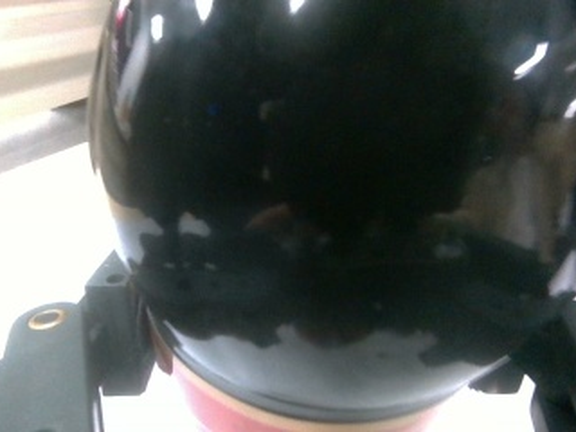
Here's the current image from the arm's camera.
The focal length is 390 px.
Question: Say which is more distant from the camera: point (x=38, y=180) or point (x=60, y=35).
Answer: Point (x=60, y=35).

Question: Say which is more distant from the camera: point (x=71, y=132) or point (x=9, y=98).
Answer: Point (x=71, y=132).

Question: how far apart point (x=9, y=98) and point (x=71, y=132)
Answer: Approx. 31 centimetres.

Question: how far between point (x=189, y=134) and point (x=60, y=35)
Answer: Approx. 154 centimetres.

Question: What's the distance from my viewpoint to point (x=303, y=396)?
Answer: Approx. 6 centimetres.

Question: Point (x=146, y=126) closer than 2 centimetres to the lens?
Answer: No.

